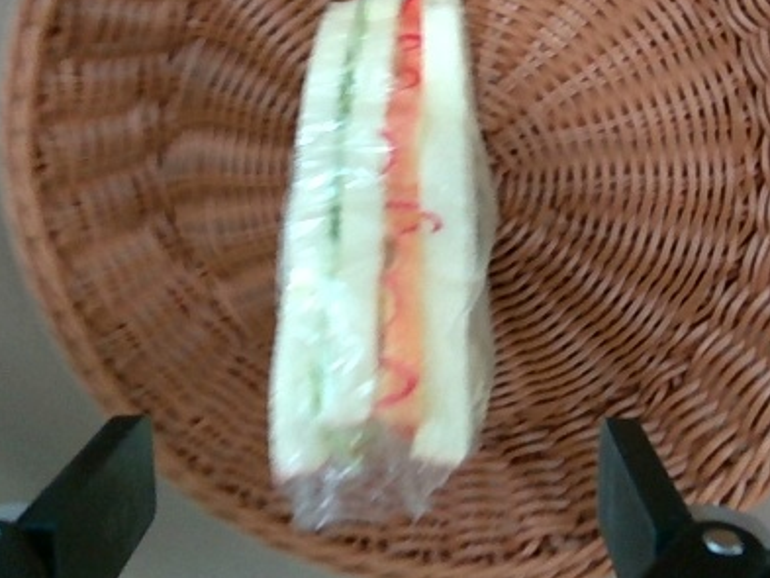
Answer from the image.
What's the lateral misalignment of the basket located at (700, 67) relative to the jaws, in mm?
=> 102mm to the right.
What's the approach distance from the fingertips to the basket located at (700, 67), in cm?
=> 10.8cm.
